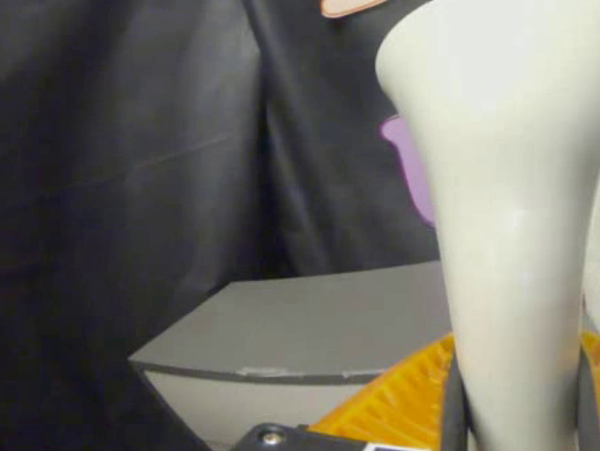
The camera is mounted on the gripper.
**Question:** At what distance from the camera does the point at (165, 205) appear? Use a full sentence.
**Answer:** The distance from the camera to the point at (165, 205) comes out to 85.5 centimetres.

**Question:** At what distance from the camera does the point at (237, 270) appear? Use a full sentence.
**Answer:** The distance from the camera to the point at (237, 270) comes out to 92.2 centimetres.

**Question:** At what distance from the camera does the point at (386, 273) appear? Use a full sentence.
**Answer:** The distance from the camera to the point at (386, 273) comes out to 71.2 centimetres.

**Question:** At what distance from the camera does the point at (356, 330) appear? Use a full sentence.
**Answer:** The distance from the camera to the point at (356, 330) comes out to 53.3 centimetres.

